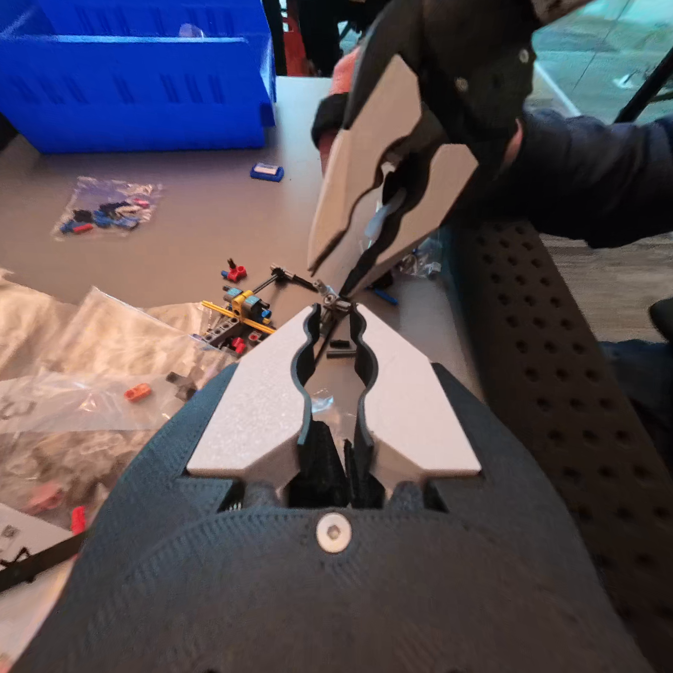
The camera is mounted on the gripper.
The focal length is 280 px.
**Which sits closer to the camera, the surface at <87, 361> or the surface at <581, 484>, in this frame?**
The surface at <581, 484>

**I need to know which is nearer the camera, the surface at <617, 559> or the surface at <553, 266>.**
The surface at <617, 559>

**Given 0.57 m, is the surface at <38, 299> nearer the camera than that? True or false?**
True

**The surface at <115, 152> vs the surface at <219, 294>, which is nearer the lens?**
The surface at <219, 294>

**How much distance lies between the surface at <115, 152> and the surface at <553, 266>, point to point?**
0.504 m

